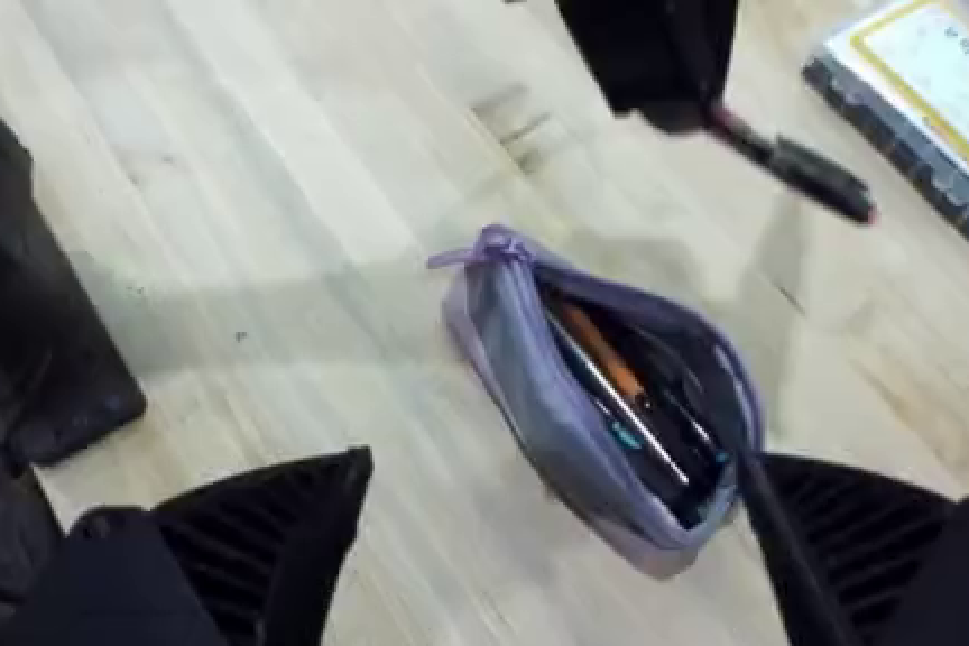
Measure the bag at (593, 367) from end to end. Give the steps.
Real size ≈ 20.8 cm
Edge pixels: (472, 246), (732, 507)
Size in the image = sqrt((732 - 472)^2 + (507 - 246)^2) = 368 px
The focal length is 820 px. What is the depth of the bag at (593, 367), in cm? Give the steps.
Depth = focal length * real size / size in the image = 820 * 20.8 / 368 = 46.3 cm
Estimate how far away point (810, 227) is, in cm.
57.3
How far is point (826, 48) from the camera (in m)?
0.595
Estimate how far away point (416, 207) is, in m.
0.563
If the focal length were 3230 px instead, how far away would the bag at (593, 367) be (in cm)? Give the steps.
Depth = focal length * real size / size in the image = 3230 * 20.8 / 368 = 182.6 cm
